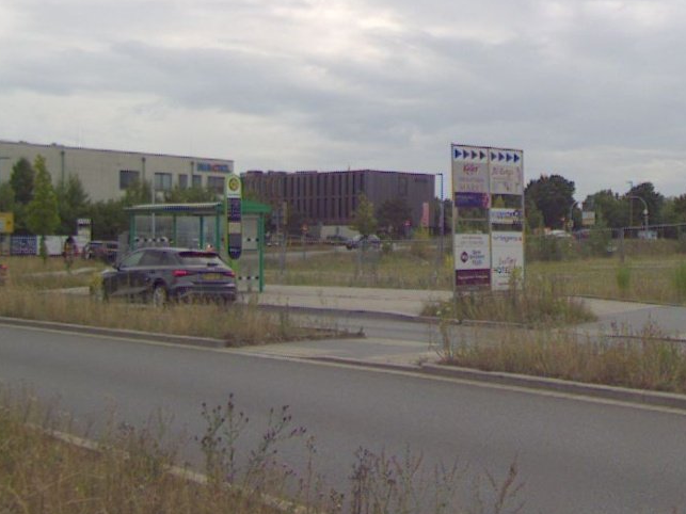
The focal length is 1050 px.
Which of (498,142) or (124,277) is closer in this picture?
(124,277)

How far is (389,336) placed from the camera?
14.9 meters

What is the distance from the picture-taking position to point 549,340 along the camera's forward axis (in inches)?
446

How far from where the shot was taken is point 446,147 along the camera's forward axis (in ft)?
69.8

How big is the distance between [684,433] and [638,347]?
8.78ft

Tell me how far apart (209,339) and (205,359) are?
7.68 feet

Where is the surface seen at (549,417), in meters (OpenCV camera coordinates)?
(1.73, 1.28, 8.65)

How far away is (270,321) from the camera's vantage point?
16.0 metres

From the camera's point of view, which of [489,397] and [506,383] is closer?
[489,397]

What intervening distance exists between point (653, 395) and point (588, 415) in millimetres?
1074

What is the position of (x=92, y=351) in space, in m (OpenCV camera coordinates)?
(-3.27, 1.19, 14.12)

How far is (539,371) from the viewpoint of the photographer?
10.5m

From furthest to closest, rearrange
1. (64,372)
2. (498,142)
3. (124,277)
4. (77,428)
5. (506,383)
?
(498,142), (124,277), (64,372), (506,383), (77,428)

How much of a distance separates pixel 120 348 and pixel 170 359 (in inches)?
59.1

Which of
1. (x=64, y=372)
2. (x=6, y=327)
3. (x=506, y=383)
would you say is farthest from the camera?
(x=6, y=327)

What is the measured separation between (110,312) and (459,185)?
7589mm

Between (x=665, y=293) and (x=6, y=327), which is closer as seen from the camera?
(x=6, y=327)

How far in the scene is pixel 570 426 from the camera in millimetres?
8212

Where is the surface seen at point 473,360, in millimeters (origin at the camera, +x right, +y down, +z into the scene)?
(1417, 1080, 11300)

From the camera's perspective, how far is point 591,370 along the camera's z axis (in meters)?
10.4

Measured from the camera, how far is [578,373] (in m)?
10.4

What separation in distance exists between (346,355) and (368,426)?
169 inches

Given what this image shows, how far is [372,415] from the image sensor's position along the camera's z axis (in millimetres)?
9030
